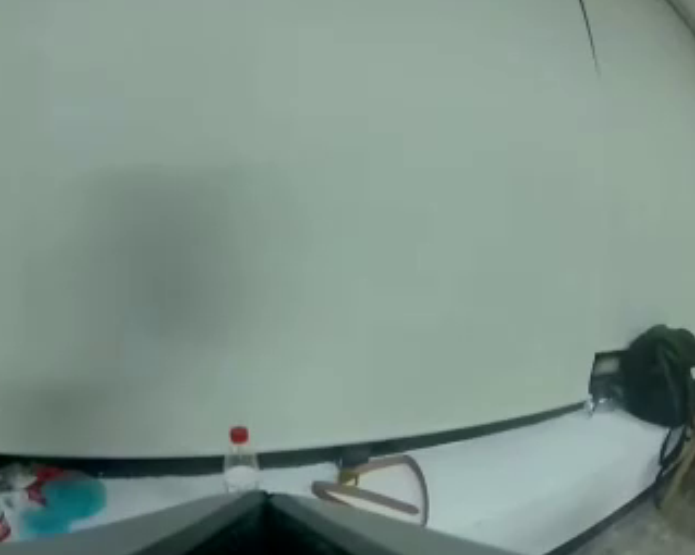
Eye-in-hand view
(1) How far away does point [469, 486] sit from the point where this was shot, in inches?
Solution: ~27.7 in
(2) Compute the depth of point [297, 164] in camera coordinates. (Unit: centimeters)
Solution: ~59.7 cm
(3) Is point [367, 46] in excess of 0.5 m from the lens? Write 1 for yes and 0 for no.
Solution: 1
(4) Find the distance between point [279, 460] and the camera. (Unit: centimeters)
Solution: ~72.6 cm
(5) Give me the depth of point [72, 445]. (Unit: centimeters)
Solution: ~45.0 cm
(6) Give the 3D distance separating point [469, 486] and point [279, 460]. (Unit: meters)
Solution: ~0.478 m
